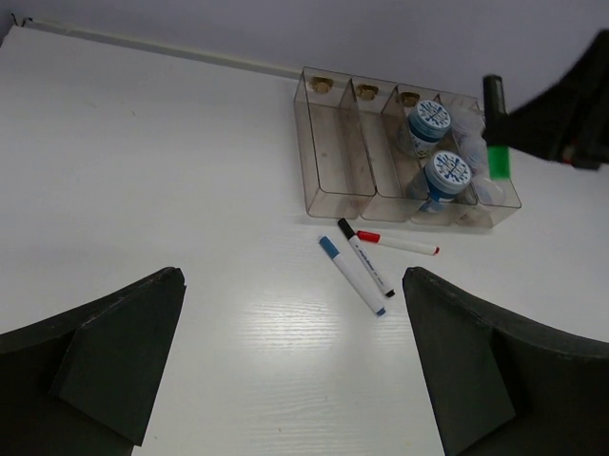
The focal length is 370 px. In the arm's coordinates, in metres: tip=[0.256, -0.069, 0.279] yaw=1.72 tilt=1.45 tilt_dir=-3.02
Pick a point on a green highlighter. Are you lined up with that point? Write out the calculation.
Green highlighter: at (500, 163)
Spot straight below the gripper: (231, 389)
Gap right in the image ≈ 0.222 m
Gap up in the image ≈ 0.183 m
Image right, in the arm's axes = (cos(yaw), sin(yaw)) = (cos(1.72), sin(1.72)) = (-0.149, 0.989)
Image up, in the arm's axes = (-sin(yaw), cos(yaw)) = (-0.989, -0.149)
Move = gap right × image right + gap up × image up = 0.222 × (-0.149, 0.989) + 0.183 × (-0.989, -0.149) = (-0.214, 0.192) m
New position = tip + move = (0.256, -0.069) + (-0.214, 0.192) = (0.042, 0.123) m
Distance to move = √((-0.214)² + 0.192²) = 0.288 m
Lined up (within 0.02 m)? 0.288 ≥ 0.02, so no
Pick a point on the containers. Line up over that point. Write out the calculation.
Containers: at (333, 161)
Spot straight below the gripper: (231, 389)
Gap right in the image ≈ 0.118 m
Gap up in the image ≈ 0.328 m
Image right, in the arm's axes = (cos(yaw), sin(yaw)) = (cos(1.72), sin(1.72)) = (-0.149, 0.989)
Image up, in the arm's axes = (-sin(yaw), cos(yaw)) = (-0.989, -0.149)
Move = gap right × image right + gap up × image up = 0.118 × (-0.149, 0.989) + 0.328 × (-0.989, -0.149) = (-0.342, 0.068) m
New position = tip + move = (0.256, -0.069) + (-0.342, 0.068) = (-0.086, -0.001) m
Distance to move = √((-0.342)² + 0.068²) = 0.349 m
Already lined up (within 0.02 m)? 0.349 ≥ 0.02, so no
